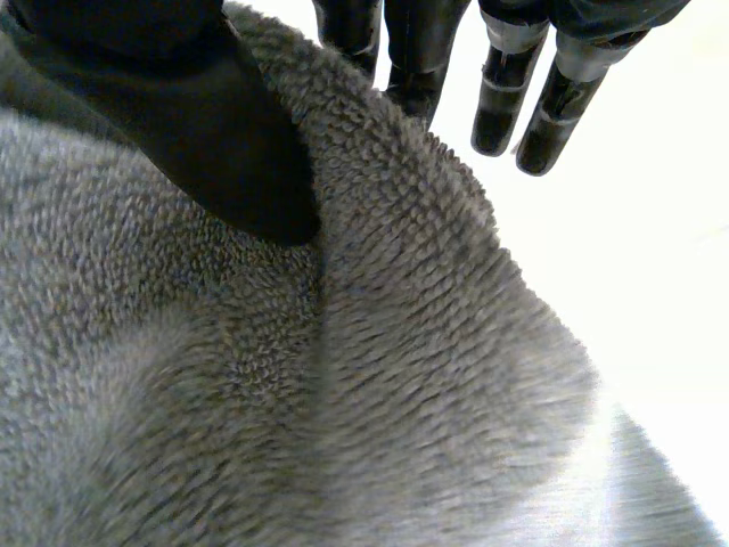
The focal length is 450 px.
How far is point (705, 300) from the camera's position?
536mm

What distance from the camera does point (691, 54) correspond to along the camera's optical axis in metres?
0.59

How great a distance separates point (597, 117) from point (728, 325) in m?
0.35

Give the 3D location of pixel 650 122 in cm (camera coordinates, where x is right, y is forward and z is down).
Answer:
(40.8, 62.4, -20.7)

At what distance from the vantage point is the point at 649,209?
607 millimetres

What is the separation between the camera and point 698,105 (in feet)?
1.89

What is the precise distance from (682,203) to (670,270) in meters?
0.09

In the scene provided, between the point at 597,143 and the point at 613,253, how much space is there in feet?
0.61

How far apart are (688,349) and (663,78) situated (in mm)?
397

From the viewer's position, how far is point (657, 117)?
615 millimetres

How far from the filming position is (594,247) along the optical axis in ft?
1.94

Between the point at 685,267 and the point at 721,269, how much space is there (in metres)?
0.04

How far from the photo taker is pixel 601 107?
2.260 feet

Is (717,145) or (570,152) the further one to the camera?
(570,152)

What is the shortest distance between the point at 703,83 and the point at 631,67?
0.361ft

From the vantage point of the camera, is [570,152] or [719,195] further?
[570,152]

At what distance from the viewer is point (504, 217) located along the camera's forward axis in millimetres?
500

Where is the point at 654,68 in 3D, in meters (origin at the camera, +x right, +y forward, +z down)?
(0.417, 0.630, -0.285)

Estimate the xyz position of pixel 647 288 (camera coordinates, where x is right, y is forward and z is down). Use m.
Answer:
(0.360, 0.558, 0.024)

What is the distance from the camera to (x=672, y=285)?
0.57 metres
